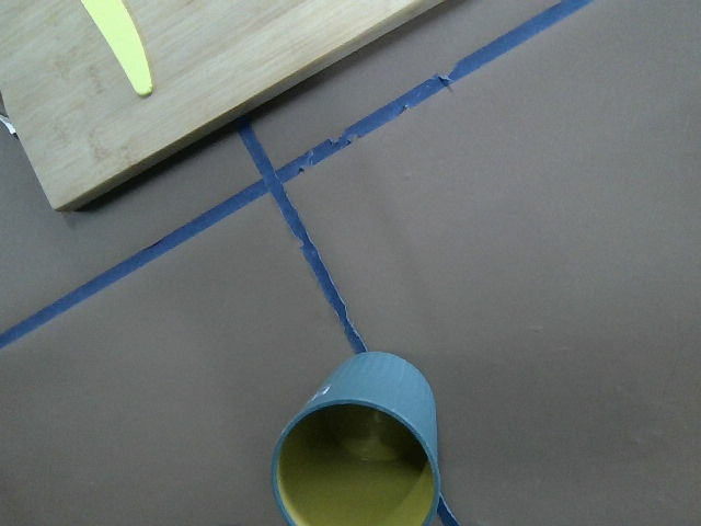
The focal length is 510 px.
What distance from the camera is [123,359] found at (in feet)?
1.20

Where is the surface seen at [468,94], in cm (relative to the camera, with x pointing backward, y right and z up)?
(-31.4, 7.2, 10.3)

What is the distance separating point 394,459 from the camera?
12.95 inches

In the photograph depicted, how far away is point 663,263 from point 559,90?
122 mm

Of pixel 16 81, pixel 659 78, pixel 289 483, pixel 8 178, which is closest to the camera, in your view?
pixel 289 483

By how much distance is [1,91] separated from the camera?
34.7 cm

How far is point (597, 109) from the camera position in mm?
303

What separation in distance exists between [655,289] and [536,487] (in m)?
0.14

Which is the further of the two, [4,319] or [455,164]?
[4,319]

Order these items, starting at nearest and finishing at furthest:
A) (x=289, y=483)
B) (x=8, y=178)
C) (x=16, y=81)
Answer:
(x=289, y=483)
(x=16, y=81)
(x=8, y=178)

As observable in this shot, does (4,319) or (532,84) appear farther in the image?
(4,319)

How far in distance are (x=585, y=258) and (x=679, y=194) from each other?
0.06 m

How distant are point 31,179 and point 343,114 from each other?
9.16 inches

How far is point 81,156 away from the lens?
13.42 inches

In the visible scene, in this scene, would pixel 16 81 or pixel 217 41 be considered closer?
pixel 217 41

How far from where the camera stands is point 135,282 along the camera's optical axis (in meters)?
0.36

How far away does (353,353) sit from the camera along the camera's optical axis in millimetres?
339

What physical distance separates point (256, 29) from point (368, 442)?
27.4 centimetres

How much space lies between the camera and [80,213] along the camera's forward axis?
36.2cm

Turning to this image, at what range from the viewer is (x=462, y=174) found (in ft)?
1.05

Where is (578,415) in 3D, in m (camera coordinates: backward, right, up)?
(-0.319, 0.143, -0.097)

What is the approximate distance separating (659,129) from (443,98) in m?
0.13

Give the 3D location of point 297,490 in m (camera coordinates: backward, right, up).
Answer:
(-0.274, -0.029, -0.124)
